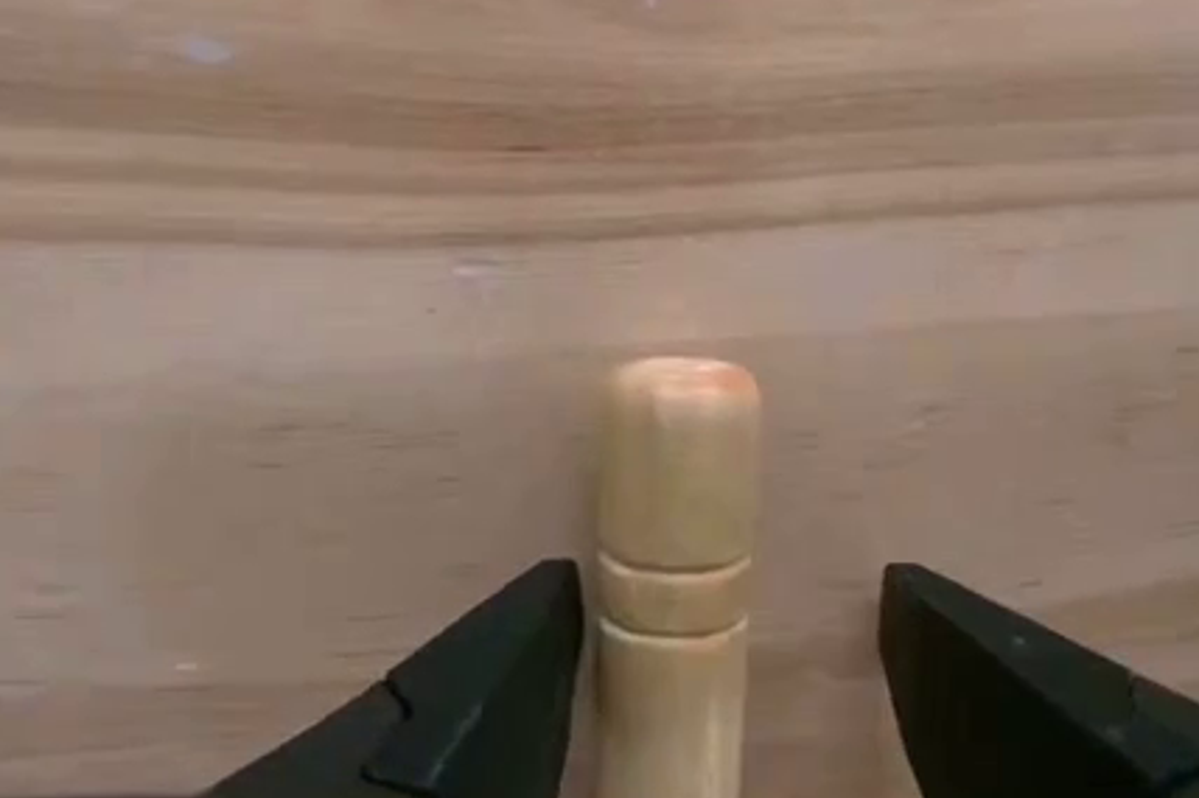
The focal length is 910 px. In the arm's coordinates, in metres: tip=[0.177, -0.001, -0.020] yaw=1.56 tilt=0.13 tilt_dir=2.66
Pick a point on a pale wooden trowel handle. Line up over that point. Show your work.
Pale wooden trowel handle: at (676, 634)
Going straight down, the gripper lands at: (746, 595)
Offset right in the picture ≈ -0.010 m
Offset up in the picture ≈ 0.004 m
Picture right, in the arm's axes = (cos(yaw), sin(yaw)) = (cos(1.56), sin(1.56)) = (0.011, 1.000)
Picture up, in the arm's axes = (-sin(yaw), cos(yaw)) = (-1.000, 0.011)
Move = offset right * picture right + offset up * picture up = -0.010 * (0.011, 1.000) + 0.004 * (-1.000, 0.011) = (-0.004, -0.010) m
New position = tip + move = (0.177, -0.001) + (-0.004, -0.010) = (0.173, -0.011) m
Length of the move = sqrt((-0.004)^2 + (-0.010)^2) = 0.011 m
Lined up before the move (within 0.02 m)? 0.011 < 0.02, so yes
